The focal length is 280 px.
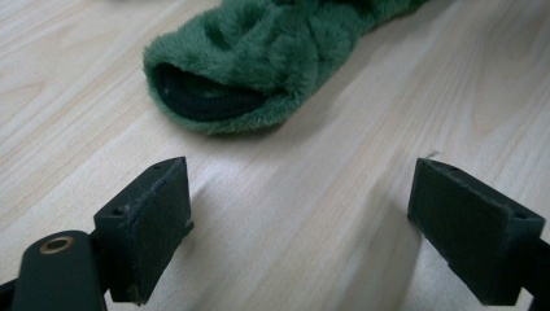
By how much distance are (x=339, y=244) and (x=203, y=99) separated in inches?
2.89

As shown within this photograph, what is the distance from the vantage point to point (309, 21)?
0.111m

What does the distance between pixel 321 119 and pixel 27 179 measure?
119 millimetres

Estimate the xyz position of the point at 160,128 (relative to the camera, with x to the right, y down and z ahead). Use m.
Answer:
(-0.049, -0.011, 0.119)

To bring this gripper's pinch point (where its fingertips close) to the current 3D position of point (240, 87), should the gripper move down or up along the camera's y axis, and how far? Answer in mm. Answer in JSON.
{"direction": "up", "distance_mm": 33}

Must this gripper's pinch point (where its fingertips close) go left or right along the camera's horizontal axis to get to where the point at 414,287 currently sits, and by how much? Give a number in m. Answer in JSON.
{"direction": "right", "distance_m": 0.037}

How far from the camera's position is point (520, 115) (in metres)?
0.121

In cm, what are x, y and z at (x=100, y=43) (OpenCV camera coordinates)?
(-8.7, -5.6, 13.9)

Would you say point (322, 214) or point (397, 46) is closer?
point (322, 214)

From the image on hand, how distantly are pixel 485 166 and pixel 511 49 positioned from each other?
70 mm

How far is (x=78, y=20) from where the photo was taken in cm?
14.6

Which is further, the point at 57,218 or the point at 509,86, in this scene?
the point at 509,86

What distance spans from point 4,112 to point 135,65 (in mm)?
58

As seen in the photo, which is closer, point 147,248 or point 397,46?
point 147,248

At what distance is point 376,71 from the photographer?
0.132 m

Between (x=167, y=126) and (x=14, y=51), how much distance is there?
9.2 centimetres

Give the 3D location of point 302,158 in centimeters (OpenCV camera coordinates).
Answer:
(1.1, 0.1, 11.3)

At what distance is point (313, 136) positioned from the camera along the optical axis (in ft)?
0.384

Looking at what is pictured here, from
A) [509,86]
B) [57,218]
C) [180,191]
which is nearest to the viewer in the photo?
[180,191]

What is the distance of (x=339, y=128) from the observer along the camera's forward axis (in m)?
0.119

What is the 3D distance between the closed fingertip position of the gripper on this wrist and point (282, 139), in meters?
0.016

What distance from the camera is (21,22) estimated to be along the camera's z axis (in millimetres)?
145

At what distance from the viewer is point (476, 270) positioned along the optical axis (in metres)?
0.067

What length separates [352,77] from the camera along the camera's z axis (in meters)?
0.130

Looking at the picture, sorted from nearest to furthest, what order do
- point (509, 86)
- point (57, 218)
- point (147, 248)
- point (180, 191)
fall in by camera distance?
1. point (147, 248)
2. point (180, 191)
3. point (57, 218)
4. point (509, 86)

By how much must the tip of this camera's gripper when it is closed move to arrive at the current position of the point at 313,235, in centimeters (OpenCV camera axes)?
(0.4, 2.1, -1.3)

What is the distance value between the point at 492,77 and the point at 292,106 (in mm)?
100
